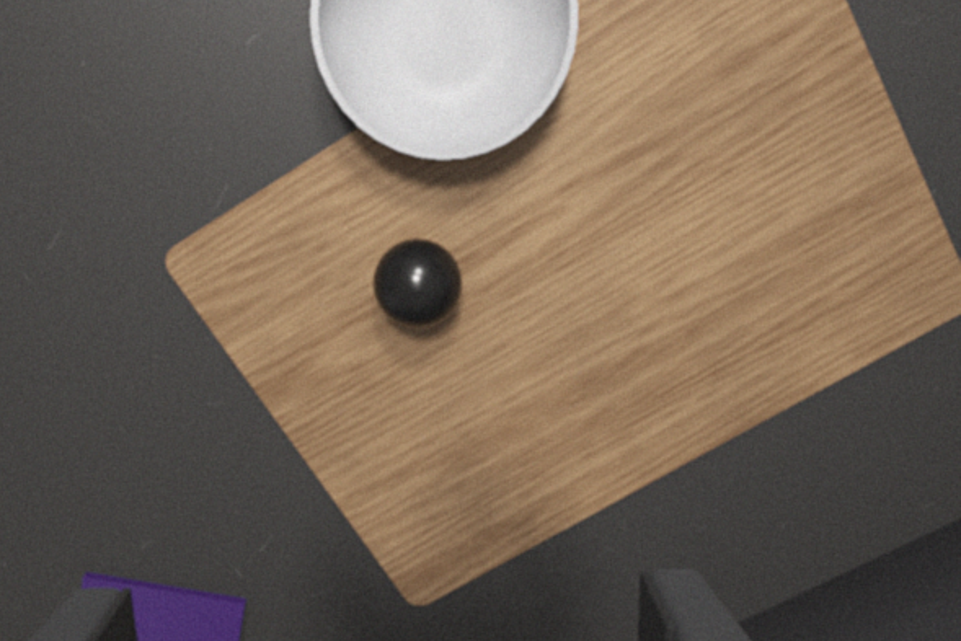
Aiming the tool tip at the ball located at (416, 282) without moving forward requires 0 cm right and 2 cm up.
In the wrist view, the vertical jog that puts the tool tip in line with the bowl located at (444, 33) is 13 cm up.
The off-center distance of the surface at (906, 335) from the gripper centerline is 26 cm right.
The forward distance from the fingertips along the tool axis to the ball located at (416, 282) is 22 cm.
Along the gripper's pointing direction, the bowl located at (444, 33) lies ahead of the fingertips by 25 cm.
